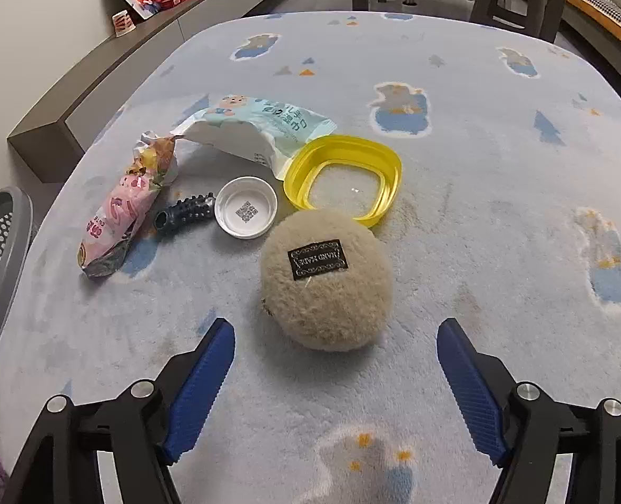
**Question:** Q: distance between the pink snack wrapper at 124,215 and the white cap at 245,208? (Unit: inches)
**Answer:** 3.5 inches or so.

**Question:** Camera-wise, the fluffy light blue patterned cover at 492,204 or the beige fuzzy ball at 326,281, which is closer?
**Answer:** The beige fuzzy ball, I think.

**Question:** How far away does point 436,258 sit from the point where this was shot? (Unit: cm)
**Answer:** Its depth is about 18.4 centimeters.

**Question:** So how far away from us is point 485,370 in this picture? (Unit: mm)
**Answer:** 80 millimeters.

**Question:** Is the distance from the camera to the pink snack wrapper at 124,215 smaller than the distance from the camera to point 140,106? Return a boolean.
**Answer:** True

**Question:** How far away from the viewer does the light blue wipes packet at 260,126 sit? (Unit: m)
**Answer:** I'd estimate 0.208 meters.

